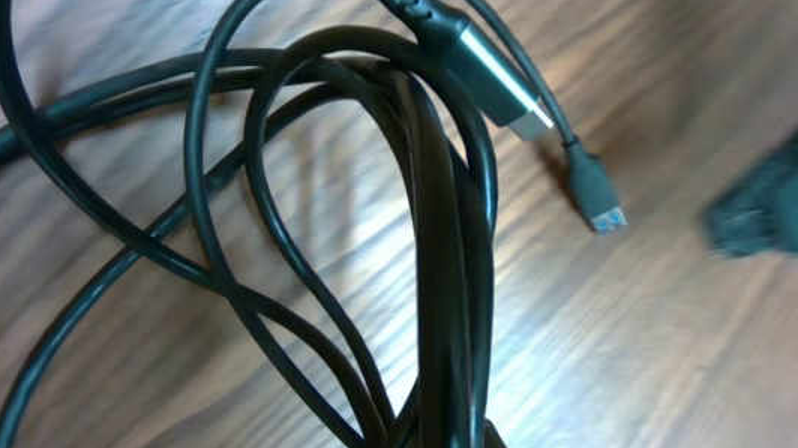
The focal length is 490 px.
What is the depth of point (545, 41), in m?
0.18
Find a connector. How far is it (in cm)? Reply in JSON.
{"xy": [590, 185], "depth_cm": 19.4}
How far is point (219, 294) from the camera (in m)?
0.15
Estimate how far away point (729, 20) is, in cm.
21.9
